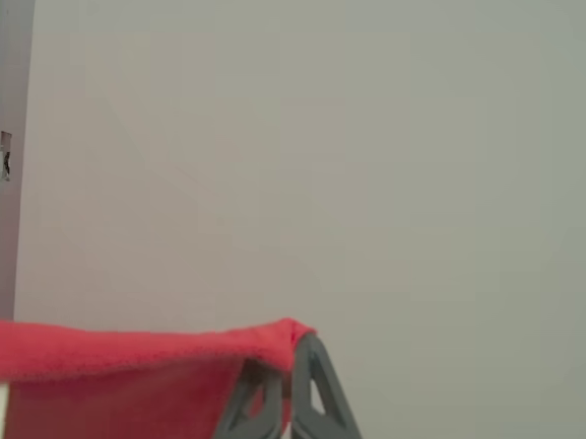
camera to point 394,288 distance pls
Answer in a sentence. The distance between the lens and point 394,288 is 14 in.
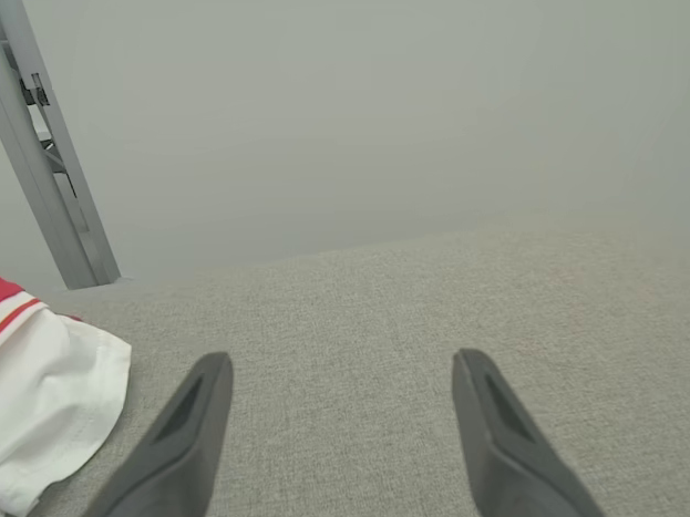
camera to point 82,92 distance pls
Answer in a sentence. The distance between the lens and point 82,92 is 24 in.
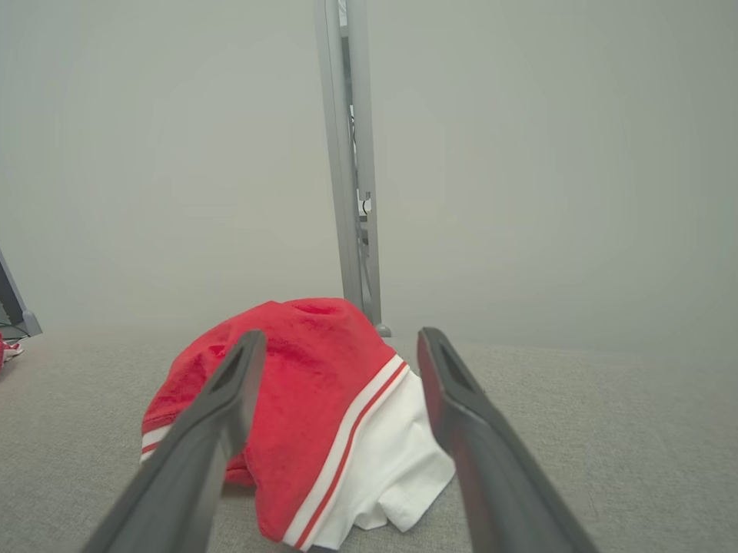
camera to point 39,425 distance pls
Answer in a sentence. The distance between the lens and point 39,425 is 12 in.
